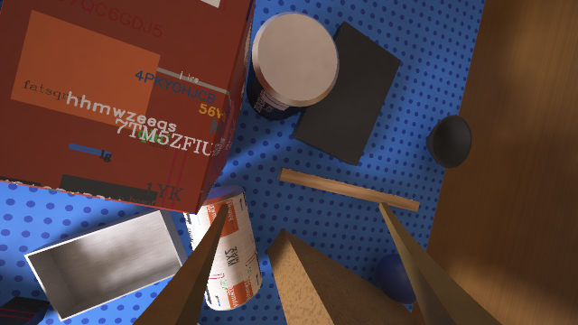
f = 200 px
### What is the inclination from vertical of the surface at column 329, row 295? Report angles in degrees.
0

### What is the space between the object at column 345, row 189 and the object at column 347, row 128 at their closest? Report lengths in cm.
3

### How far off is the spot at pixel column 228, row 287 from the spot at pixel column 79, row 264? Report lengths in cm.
18

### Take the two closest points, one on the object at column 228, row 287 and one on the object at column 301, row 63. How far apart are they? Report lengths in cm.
9

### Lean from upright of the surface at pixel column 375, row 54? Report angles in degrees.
90

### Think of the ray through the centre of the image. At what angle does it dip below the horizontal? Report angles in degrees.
75

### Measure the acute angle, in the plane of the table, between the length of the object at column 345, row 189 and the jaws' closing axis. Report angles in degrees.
16

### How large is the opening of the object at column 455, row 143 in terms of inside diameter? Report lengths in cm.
7

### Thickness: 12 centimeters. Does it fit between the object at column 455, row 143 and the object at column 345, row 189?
no

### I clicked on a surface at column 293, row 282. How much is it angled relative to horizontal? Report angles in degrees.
90

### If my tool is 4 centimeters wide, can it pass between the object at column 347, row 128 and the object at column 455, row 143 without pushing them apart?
yes

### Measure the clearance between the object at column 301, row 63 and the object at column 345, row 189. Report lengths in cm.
6

